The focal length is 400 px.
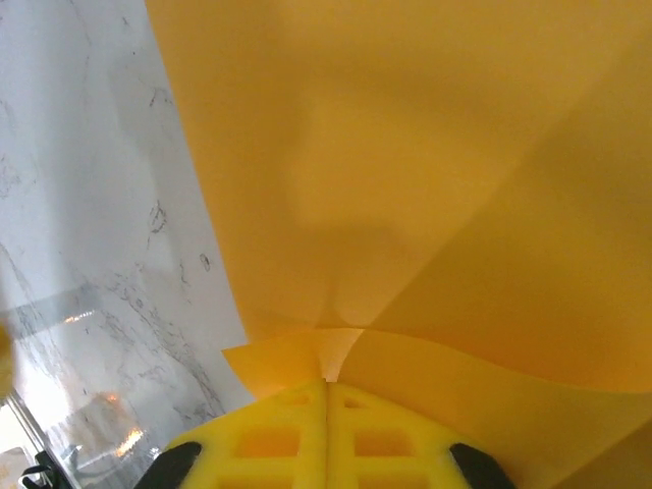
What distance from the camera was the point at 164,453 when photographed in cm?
6.1

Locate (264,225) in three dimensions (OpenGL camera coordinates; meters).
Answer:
(-0.014, 0.005, -0.094)

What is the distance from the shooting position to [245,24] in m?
0.081

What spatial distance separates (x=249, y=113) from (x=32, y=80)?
144 millimetres

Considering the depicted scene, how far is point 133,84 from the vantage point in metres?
0.116

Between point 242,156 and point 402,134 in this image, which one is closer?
point 402,134

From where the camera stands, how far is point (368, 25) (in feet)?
0.210

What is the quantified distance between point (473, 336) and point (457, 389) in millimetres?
11

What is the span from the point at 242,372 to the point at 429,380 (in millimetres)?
61

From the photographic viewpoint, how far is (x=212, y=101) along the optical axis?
94 millimetres

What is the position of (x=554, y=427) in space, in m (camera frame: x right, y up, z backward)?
(0.035, -0.028, -0.061)

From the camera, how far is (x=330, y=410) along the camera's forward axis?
75 mm

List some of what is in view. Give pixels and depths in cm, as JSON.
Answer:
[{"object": "sheet", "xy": [408, 153], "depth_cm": 6.5}]

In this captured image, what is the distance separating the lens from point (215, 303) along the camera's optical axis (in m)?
0.117

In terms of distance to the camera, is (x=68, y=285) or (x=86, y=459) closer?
(x=68, y=285)

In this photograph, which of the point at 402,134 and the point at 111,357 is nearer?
the point at 402,134

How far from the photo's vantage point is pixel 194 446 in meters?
0.062

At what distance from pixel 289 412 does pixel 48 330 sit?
0.887ft
